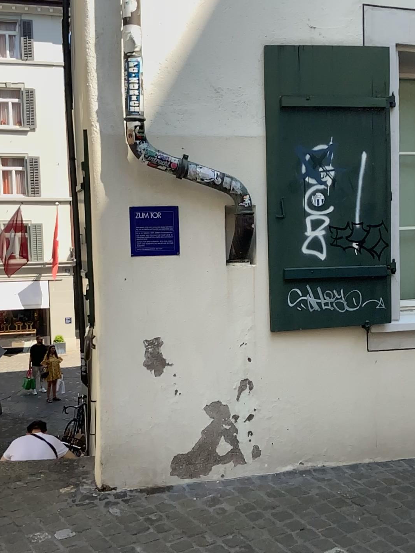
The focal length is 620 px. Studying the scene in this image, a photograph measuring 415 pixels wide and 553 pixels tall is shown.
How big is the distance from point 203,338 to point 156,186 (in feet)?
2.98

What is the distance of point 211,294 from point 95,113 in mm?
1197

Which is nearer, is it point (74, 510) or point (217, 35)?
point (74, 510)

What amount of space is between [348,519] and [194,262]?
159 cm

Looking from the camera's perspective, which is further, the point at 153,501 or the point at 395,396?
the point at 395,396

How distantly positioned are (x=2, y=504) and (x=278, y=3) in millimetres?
3224

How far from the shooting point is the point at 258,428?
3.72m

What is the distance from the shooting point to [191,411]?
360 centimetres

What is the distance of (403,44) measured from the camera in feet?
12.5

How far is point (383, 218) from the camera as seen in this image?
380 cm

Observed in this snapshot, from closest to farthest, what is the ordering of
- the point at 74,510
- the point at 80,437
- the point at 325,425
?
the point at 74,510 → the point at 325,425 → the point at 80,437

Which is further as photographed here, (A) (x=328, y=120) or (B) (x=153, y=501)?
(A) (x=328, y=120)

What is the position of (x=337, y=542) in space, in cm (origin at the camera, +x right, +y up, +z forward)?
(61, -126, 294)

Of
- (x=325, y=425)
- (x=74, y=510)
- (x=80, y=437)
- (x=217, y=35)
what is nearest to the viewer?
(x=74, y=510)

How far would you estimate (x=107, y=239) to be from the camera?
3442 mm

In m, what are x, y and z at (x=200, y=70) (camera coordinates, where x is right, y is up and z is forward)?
(-0.04, 1.17, 3.52)

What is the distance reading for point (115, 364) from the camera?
3.51 meters

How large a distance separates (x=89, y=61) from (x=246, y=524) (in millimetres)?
2585

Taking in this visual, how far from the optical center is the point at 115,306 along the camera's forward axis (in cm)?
349

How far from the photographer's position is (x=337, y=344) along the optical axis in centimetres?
383

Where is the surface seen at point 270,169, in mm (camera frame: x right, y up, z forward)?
(365, 624, 3629)

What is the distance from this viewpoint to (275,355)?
3.72 m

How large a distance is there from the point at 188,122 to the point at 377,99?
116 cm
